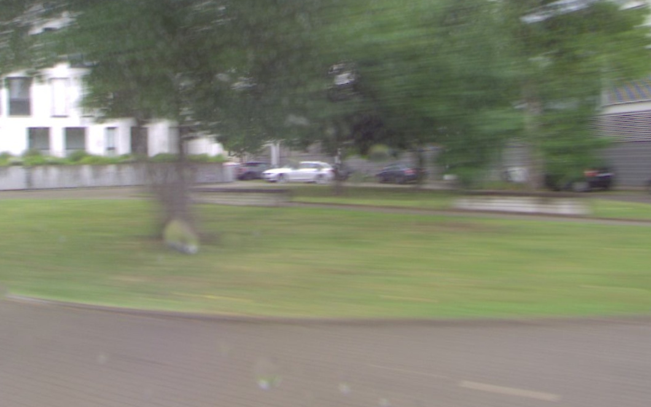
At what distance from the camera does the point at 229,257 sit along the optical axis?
840 cm

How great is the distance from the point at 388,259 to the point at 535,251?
2.20m

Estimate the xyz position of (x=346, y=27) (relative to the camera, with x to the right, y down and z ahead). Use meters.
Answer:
(0.22, -1.87, 6.68)

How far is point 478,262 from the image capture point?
8.38 metres

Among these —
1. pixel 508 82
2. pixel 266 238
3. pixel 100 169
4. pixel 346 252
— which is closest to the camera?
pixel 346 252

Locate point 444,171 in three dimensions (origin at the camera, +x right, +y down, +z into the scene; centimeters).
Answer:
(212, -57, 1144)

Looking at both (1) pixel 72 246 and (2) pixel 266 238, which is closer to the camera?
(1) pixel 72 246

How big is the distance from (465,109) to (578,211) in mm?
5009

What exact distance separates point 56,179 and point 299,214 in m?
23.1

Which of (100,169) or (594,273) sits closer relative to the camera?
(594,273)

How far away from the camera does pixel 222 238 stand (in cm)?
1028

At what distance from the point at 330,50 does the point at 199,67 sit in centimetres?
229

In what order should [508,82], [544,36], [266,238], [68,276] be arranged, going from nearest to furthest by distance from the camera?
[68,276] → [266,238] → [508,82] → [544,36]

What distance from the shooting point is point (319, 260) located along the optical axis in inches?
322

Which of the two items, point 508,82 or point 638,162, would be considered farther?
point 638,162

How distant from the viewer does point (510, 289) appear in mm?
6483

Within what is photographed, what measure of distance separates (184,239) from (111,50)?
3.90 m

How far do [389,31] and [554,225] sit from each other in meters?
7.02

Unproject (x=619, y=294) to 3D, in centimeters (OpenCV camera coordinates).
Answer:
(281, 84, 639)

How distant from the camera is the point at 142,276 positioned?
709cm

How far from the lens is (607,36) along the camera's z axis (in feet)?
70.3

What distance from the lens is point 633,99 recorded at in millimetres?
33436

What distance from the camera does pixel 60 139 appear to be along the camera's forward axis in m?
34.9
